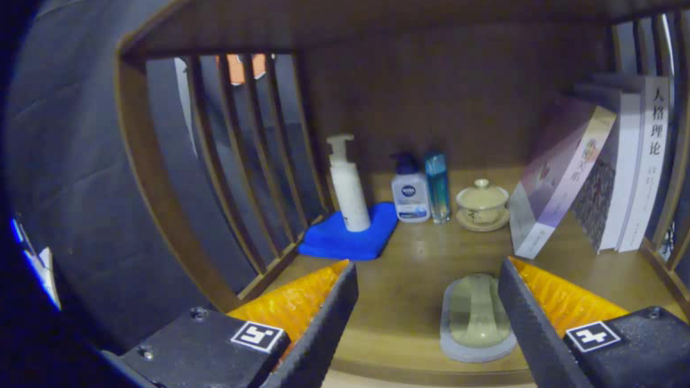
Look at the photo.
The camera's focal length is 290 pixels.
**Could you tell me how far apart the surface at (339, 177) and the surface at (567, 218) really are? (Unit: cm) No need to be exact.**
38

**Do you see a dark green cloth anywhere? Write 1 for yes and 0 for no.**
0

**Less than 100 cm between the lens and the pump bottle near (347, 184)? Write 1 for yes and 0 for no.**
1

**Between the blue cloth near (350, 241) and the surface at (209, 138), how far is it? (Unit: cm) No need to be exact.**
27

